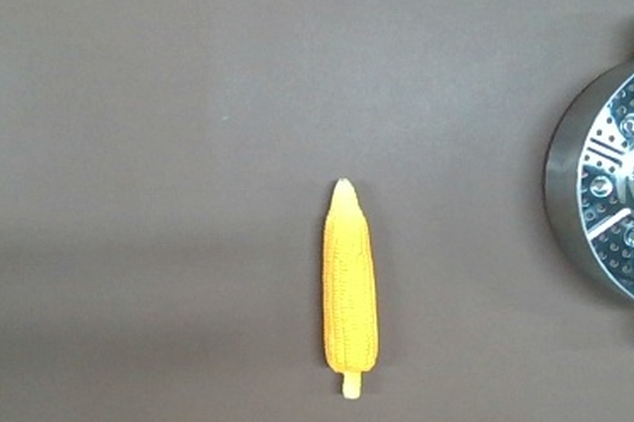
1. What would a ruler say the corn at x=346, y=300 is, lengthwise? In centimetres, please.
Maybe 21.6 centimetres.
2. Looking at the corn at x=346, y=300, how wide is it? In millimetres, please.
Around 49 millimetres, I'd say.
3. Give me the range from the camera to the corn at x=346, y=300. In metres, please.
That's 0.609 metres.
